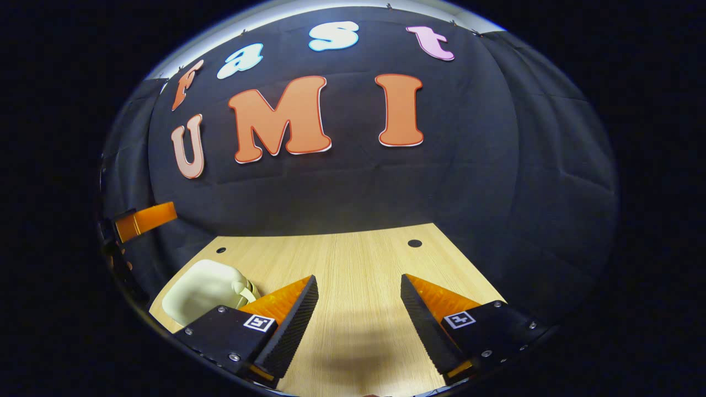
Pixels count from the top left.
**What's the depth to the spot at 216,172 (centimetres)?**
56.3 centimetres.

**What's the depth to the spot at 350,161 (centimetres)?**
60.3 centimetres.

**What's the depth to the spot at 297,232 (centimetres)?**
73.9 centimetres.

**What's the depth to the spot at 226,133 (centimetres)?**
49.4 centimetres.

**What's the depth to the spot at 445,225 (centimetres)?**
77.6 centimetres.

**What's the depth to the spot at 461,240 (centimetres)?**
75.1 centimetres.

